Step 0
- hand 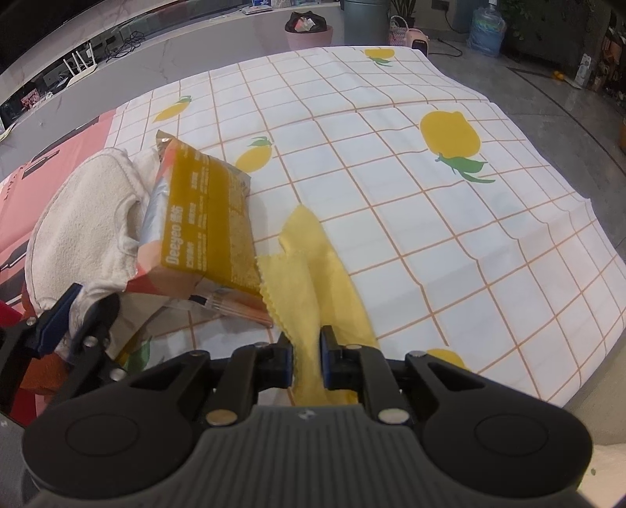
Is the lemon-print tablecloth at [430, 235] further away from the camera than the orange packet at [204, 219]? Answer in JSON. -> {"estimate": true}
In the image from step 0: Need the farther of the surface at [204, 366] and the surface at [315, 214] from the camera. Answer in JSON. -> {"estimate": "surface at [315, 214]"}
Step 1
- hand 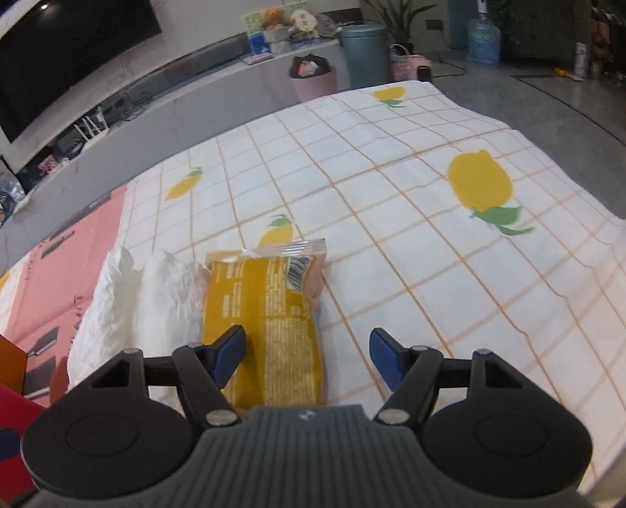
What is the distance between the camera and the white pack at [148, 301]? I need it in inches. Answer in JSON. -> {"estimate_in": 6.4}
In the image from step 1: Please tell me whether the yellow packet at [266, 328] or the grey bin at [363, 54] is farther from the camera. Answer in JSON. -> {"estimate": "grey bin"}
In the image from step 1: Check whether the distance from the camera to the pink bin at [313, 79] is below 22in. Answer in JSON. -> {"estimate": false}
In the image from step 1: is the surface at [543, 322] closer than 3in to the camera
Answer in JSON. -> {"estimate": false}
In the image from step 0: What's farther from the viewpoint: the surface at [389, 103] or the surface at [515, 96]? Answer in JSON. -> {"estimate": "surface at [515, 96]"}
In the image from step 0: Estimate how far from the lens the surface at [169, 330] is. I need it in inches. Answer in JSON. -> {"estimate_in": 6.8}
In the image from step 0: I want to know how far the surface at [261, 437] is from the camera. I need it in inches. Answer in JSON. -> {"estimate_in": 2.0}
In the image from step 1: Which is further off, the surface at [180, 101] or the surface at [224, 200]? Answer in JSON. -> {"estimate": "surface at [180, 101]"}
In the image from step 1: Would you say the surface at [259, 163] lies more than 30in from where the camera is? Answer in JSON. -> {"estimate": false}
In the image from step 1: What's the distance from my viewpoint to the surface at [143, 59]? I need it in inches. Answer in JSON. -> {"estimate_in": 44.5}
